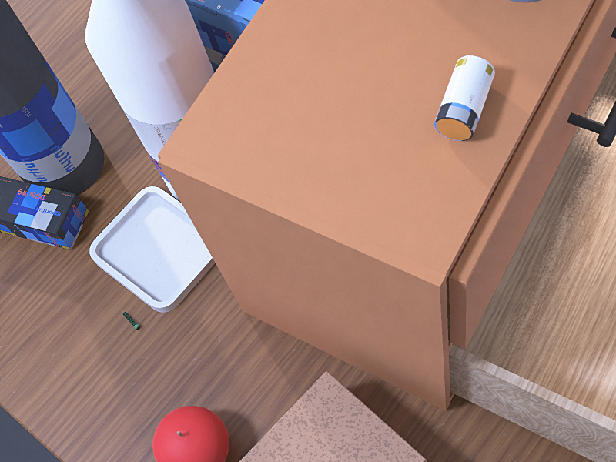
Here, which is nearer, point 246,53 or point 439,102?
point 439,102

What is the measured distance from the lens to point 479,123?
60.1cm

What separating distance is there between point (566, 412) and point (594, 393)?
0.10 meters

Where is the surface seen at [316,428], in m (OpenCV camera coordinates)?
(0.007, 0.161, 0.744)

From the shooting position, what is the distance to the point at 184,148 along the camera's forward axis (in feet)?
2.05

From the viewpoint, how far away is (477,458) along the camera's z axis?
77.6 cm

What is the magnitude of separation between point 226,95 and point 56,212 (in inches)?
13.12

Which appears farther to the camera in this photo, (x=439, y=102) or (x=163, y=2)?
(x=163, y=2)

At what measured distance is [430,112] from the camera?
61.0cm

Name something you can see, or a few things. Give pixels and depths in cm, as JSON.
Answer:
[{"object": "battery", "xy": [464, 98], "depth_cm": 58.0}, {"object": "tray", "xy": [153, 249], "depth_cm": 91.0}]

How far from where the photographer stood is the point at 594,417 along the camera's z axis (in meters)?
0.67

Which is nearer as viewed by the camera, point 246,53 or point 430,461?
point 246,53

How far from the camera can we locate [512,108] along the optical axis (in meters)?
0.60

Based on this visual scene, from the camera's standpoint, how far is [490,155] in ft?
1.93

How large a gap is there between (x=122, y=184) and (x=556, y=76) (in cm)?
49.6

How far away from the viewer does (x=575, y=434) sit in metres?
0.72

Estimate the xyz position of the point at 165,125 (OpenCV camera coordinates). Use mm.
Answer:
(-123, -91, 792)

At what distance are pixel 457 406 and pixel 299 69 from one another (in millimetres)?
338
